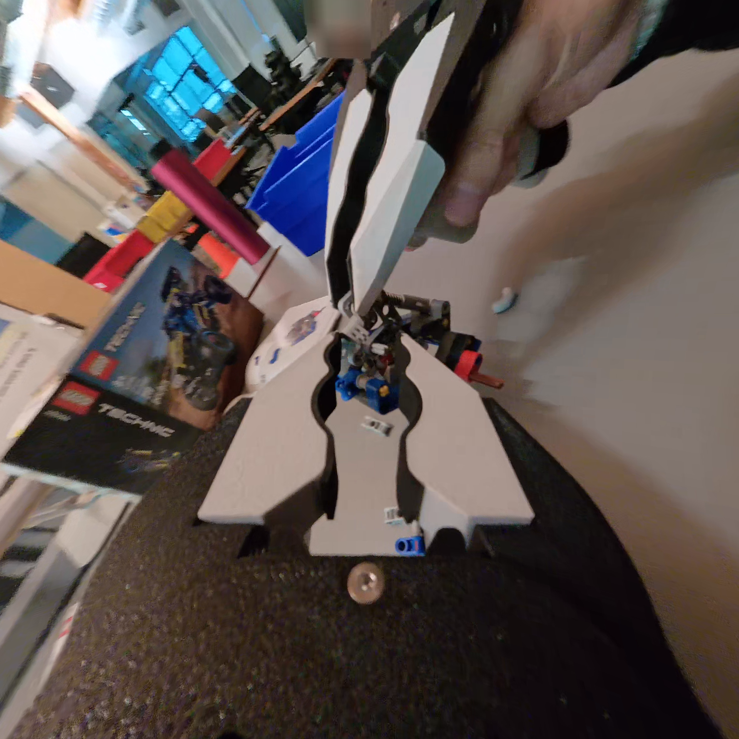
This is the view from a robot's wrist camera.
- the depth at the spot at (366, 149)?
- 14.1 centimetres.
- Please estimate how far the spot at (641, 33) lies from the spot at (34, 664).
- 64.6 centimetres.
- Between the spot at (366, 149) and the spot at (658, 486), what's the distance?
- 19.1 centimetres.
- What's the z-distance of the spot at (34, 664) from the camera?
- 30.6 centimetres.
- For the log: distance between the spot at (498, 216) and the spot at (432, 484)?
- 28.0 centimetres.
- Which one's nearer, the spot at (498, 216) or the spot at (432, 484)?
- The spot at (432, 484).
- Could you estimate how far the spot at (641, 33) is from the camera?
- 13.3 centimetres.
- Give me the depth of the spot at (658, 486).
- 12.7 centimetres.
